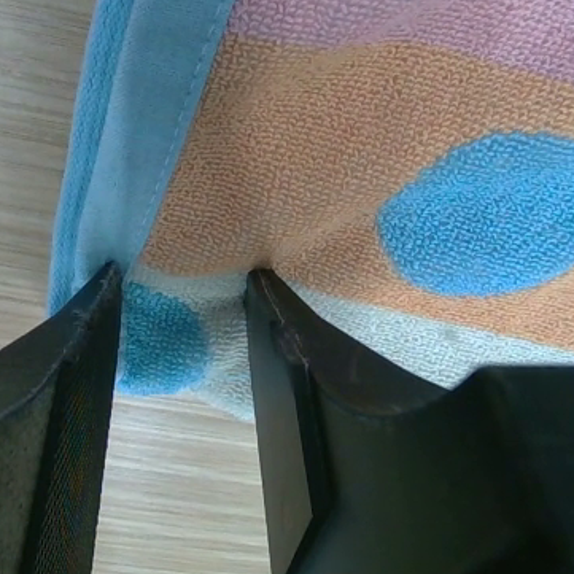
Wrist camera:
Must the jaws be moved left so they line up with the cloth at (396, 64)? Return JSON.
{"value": false}
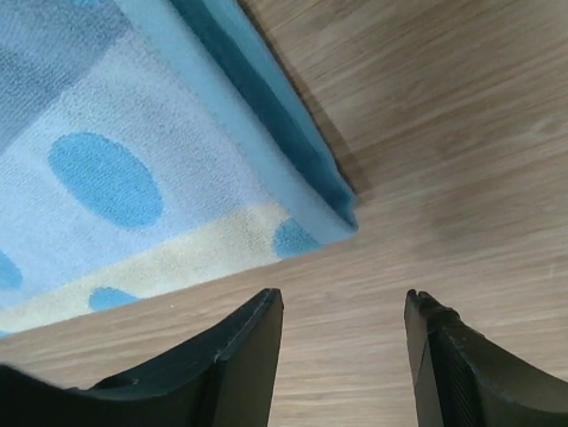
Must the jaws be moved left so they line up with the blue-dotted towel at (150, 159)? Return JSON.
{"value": true}
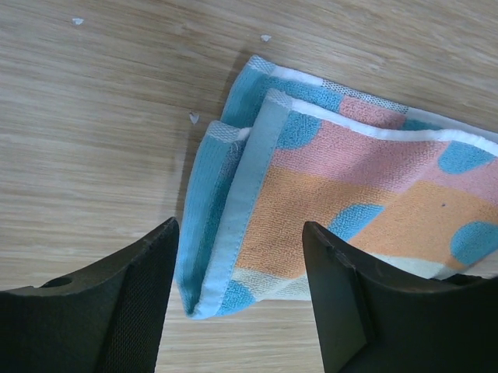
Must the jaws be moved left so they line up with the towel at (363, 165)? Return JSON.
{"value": false}
